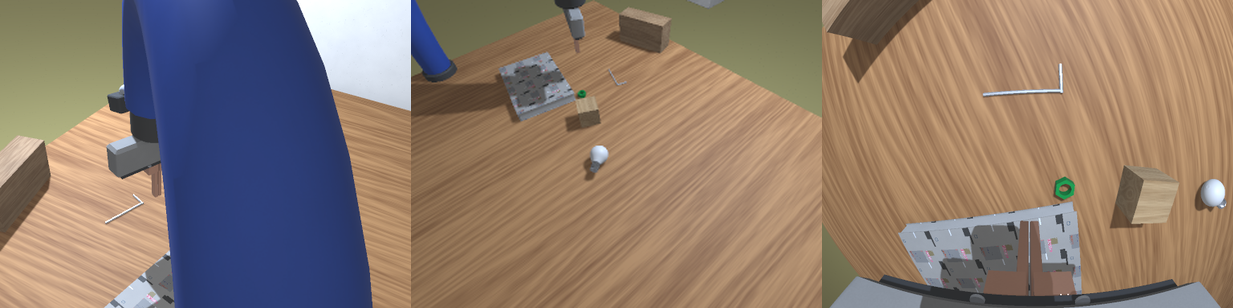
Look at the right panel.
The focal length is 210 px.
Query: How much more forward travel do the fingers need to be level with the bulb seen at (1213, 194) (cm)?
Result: Roughly 6.8 centimetres ahead of the tips.
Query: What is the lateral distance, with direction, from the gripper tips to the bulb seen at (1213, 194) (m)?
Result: Probably 0.237 metres to the right.
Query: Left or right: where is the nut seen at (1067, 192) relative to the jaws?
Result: Pretty sure it's right.
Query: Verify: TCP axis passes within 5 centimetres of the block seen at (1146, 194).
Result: No
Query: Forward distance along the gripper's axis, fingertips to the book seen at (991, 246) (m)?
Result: Looks like 0.079 metres.
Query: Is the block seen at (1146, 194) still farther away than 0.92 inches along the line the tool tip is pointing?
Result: Yes
